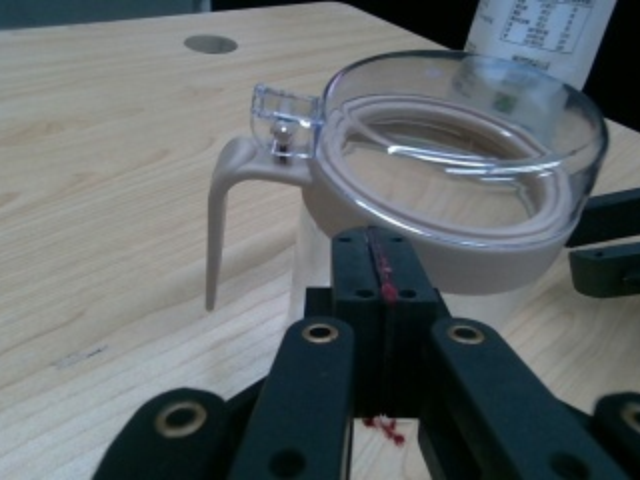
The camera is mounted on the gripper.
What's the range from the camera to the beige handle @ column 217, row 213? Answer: 13.5 cm.
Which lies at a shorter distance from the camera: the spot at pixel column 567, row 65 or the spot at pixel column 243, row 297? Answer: The spot at pixel column 243, row 297.
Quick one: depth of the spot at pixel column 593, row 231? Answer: 21.1 cm.
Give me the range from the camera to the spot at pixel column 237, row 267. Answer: 20.8 cm.
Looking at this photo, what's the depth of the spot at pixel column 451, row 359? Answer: 6.6 cm.
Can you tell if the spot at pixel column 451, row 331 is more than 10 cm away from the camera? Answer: No.
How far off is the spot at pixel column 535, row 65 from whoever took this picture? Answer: 23.5 cm.
